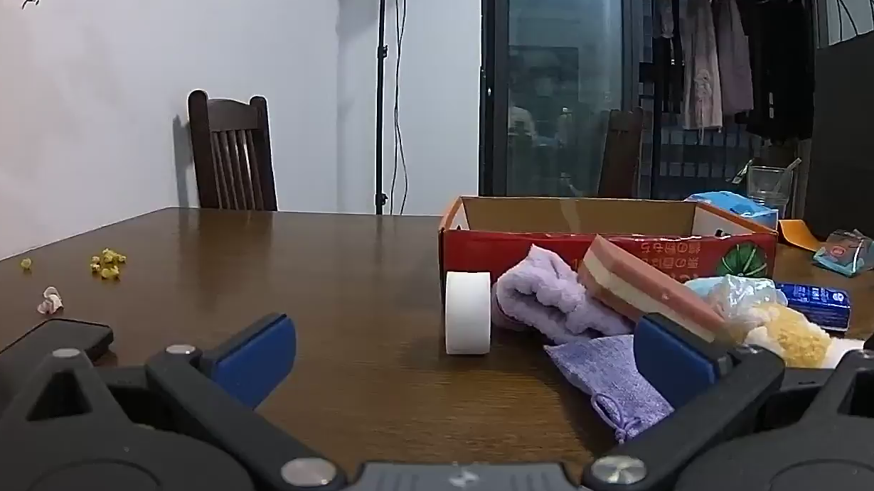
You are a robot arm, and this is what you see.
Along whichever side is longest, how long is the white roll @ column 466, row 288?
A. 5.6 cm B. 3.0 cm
A.
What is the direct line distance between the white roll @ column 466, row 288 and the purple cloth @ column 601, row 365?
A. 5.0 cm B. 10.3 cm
B.
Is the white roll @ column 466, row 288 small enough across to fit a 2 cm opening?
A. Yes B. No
B.
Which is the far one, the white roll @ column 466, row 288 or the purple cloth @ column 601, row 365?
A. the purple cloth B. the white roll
B.
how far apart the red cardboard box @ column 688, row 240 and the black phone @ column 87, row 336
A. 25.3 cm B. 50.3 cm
B.
